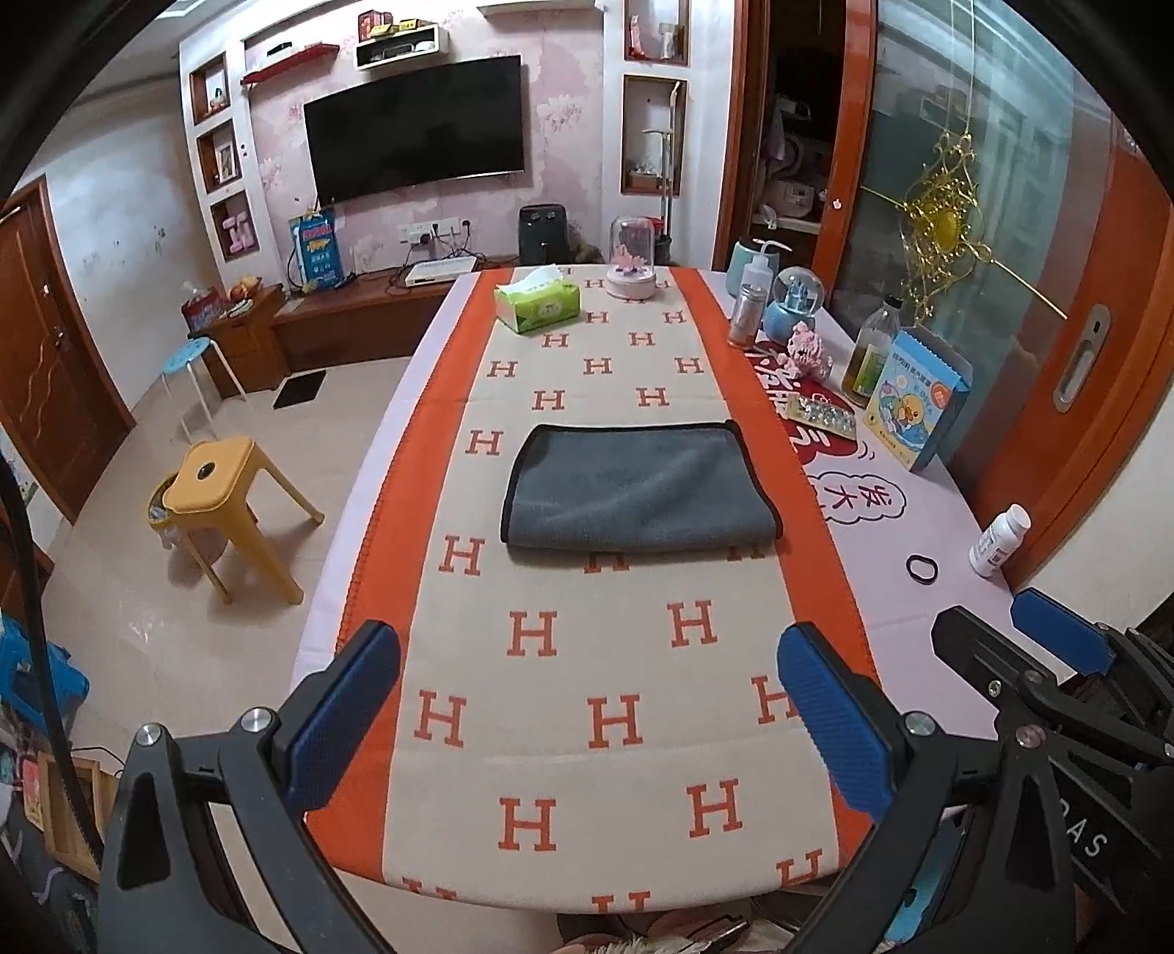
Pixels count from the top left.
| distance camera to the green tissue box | 75.0 cm |
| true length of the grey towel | 29.2 cm |
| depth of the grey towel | 49.8 cm |
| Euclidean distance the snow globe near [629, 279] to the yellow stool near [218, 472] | 120.5 cm |
